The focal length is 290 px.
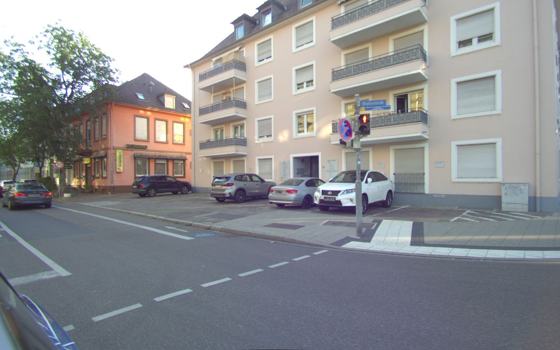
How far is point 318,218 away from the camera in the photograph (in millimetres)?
10293

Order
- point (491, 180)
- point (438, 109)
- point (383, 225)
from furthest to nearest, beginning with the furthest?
1. point (438, 109)
2. point (491, 180)
3. point (383, 225)

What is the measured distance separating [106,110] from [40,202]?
13.9 meters

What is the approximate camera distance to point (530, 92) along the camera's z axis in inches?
431

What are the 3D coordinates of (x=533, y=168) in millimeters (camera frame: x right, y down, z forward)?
(9668, -188, 10892)

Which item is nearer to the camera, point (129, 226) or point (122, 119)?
point (129, 226)

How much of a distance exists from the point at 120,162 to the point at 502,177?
28176 mm

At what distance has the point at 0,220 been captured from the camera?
38.2ft

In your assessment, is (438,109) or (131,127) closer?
(438,109)

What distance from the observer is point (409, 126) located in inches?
500

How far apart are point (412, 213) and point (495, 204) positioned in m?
3.70

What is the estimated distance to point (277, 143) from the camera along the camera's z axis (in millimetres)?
19281

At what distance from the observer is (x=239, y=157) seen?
21845 millimetres

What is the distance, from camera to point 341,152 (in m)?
16.2

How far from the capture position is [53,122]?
23.7m

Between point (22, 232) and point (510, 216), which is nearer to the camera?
point (22, 232)

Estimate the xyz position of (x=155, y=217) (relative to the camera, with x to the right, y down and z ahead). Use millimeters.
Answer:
(-5065, 1776, 12213)

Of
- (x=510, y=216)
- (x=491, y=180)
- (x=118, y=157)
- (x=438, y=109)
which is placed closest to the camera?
(x=510, y=216)

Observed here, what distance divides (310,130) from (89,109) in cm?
1766

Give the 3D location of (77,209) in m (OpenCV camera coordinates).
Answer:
(-11.12, 1.93, 16.29)

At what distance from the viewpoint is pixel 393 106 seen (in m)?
7.60

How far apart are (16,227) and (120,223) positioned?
10.3 feet

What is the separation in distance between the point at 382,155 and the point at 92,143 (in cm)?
2828
